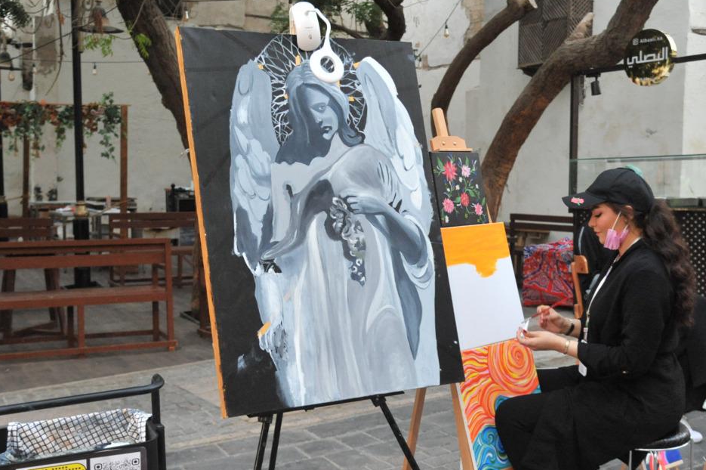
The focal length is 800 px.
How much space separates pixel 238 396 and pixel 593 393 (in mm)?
1359

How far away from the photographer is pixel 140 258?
7472 millimetres

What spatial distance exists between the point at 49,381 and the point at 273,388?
14.1ft

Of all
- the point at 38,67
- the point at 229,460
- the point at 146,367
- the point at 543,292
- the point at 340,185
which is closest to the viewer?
the point at 340,185

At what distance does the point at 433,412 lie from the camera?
5303 mm

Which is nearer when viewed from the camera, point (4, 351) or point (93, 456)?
point (93, 456)

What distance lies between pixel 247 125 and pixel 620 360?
1558mm

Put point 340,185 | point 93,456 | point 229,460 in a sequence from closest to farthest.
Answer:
point 93,456
point 340,185
point 229,460

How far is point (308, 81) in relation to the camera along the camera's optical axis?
281cm

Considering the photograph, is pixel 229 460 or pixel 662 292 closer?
pixel 662 292

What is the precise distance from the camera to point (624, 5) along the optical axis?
669 centimetres

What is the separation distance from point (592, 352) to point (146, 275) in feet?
32.6

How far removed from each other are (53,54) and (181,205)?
16.3 ft

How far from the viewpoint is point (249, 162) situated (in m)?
2.66

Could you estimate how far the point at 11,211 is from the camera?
17.7 meters

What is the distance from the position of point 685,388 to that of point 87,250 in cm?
571

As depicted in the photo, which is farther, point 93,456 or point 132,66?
point 132,66

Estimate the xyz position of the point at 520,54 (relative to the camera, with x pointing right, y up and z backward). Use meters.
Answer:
(2.63, 2.82, -12.57)

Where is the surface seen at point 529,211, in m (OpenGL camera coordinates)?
(2.85, 0.37, -12.90)

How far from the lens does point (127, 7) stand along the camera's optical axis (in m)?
7.25

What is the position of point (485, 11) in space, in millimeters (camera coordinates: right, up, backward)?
(2262, 3792, -13668)

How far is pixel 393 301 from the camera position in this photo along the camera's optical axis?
2.89 meters

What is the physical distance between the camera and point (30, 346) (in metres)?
7.55
